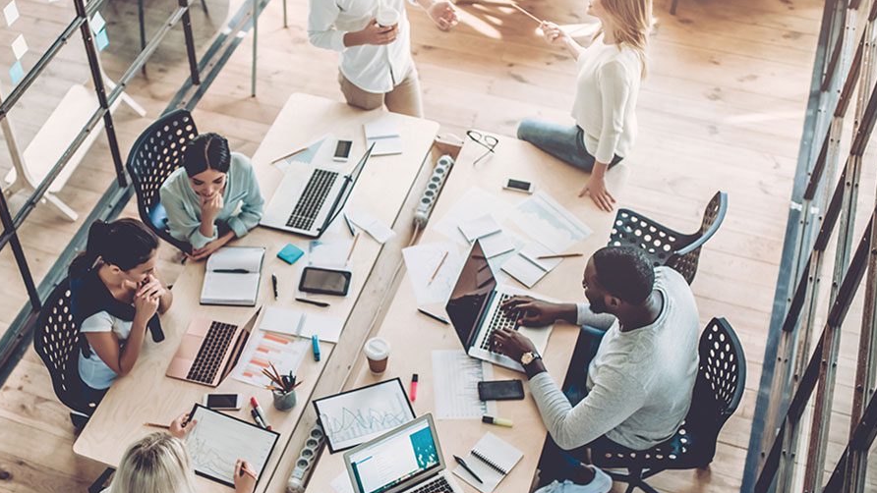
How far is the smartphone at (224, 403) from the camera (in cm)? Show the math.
Opposite edges: (205, 402), (239, 403)
Real size across the view ≈ 12.3 cm
Size in the image = sqrt((239 - 205)^2 + (403 - 402)^2) = 34 px
Focal length ≈ 990 px
Depth = focal length * real size / size in the image = 990 * 12.3 / 34 = 358.1 cm
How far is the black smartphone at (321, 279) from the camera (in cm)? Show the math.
Opposite edges: (299, 279), (349, 284)
Real size across the view ≈ 20.2 cm
Size in the image = sqrt((349 - 299)^2 + (284 - 279)^2) = 50 px
Depth = focal length * real size / size in the image = 990 * 20.2 / 50 = 400.0 cm
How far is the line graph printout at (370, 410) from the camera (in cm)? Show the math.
Opposite edges: (321, 428), (409, 399)
Real size across the view ≈ 33.2 cm
Size in the image = sqrt((409 - 321)^2 + (428 - 399)^2) = 93 px
Depth = focal length * real size / size in the image = 990 * 33.2 / 93 = 353.4 cm
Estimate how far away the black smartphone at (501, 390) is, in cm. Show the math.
Opposite edges: (477, 392), (524, 389)
Real size across the view ≈ 17.0 cm
Size in the image = sqrt((524 - 477)^2 + (392 - 389)^2) = 47 px
Depth = focal length * real size / size in the image = 990 * 17.0 / 47 = 358.1 cm
